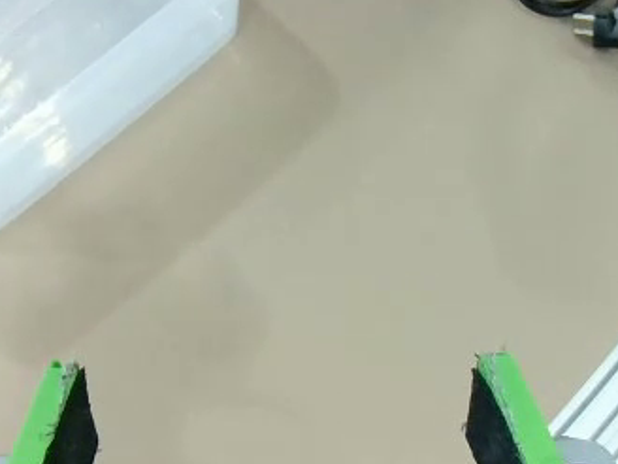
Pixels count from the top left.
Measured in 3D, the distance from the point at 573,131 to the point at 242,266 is 28.8 cm.
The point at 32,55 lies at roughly 53.8 cm from the camera.
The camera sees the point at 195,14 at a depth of 45.1 cm.
